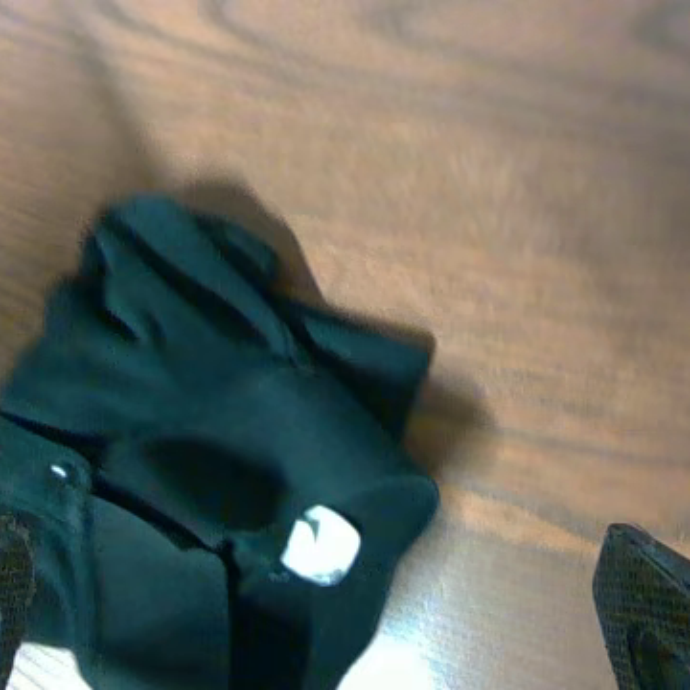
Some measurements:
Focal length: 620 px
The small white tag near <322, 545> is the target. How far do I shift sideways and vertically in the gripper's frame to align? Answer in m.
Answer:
Right 0.003 m, then down 0.117 m.
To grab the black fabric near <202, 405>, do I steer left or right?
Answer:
Left.
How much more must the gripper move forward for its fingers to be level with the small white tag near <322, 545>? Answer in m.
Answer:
0.133 m.
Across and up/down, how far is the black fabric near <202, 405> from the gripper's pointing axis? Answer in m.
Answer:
Left 0.054 m, then down 0.077 m.
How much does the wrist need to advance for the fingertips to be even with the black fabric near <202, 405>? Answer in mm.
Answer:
181 mm.
